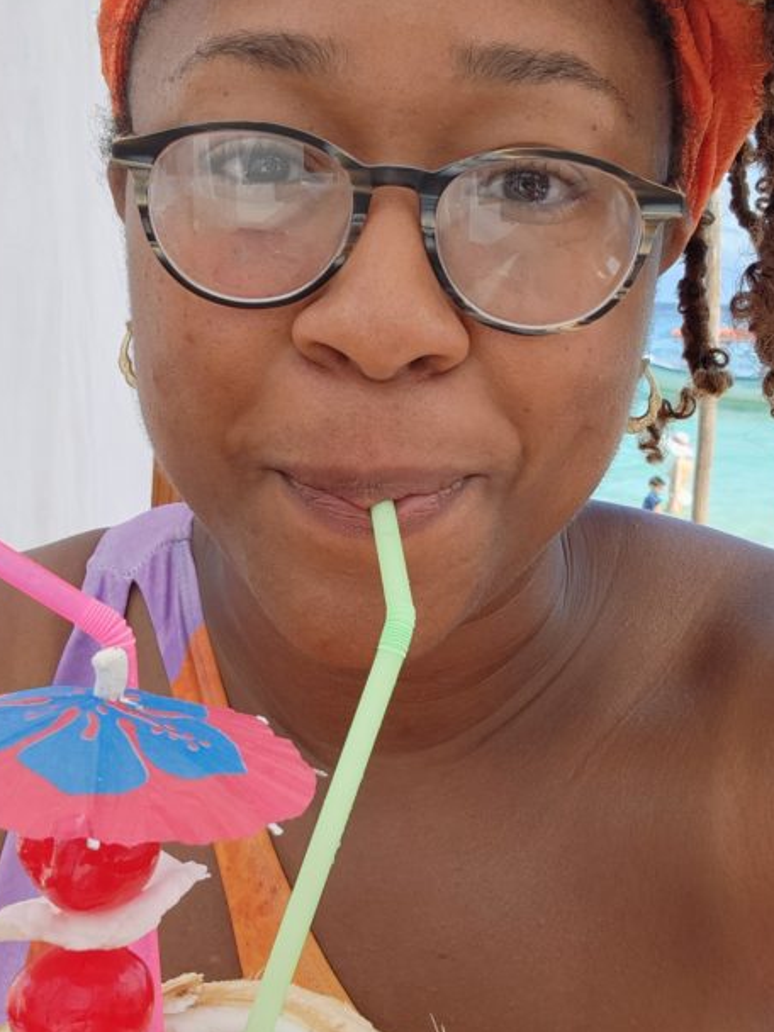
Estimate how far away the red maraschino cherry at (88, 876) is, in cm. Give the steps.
Edge pixels: (17, 853), (157, 864)
Real size: about 2.1 cm
Size in the image = sqrt((157 - 17)^2 + (864 - 853)^2) = 140 px
Focal length: about 1360 px
Depth = focal length * real size / size in the image = 1360 * 2.1 / 140 = 20.4 cm
